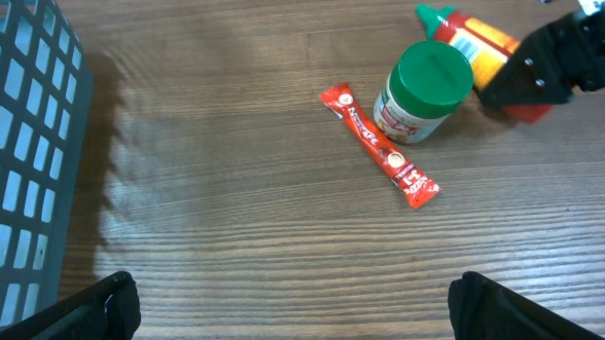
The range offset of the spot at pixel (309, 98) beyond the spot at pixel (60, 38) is 0.083 m.
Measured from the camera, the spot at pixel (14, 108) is 0.222 m away.
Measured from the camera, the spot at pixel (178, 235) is 0.314 m away.
